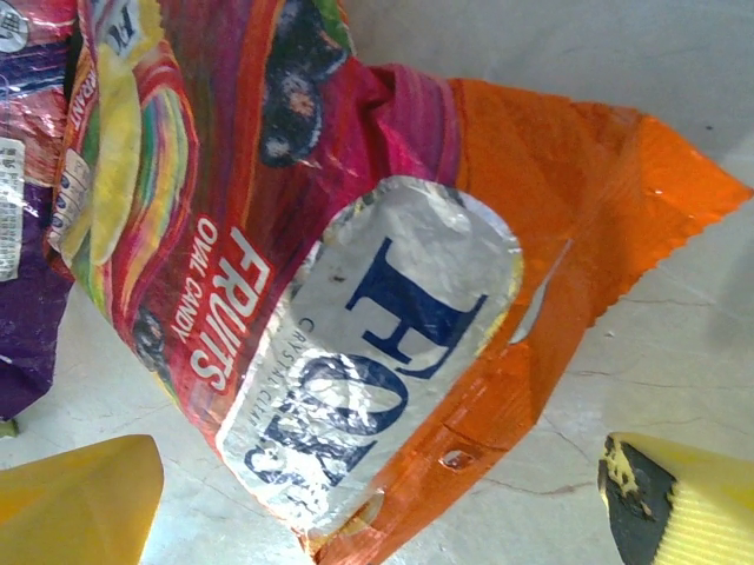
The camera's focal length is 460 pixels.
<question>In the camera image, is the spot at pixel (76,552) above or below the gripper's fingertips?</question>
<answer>Below.</answer>
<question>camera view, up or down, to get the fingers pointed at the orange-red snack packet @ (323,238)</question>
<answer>Up.</answer>
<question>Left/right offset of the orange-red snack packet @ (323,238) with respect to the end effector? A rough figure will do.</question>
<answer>9 millimetres left.</answer>
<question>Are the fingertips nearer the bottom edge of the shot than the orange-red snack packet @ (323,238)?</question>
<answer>Yes.</answer>
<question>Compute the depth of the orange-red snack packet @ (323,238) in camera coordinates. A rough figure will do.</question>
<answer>71 millimetres.</answer>
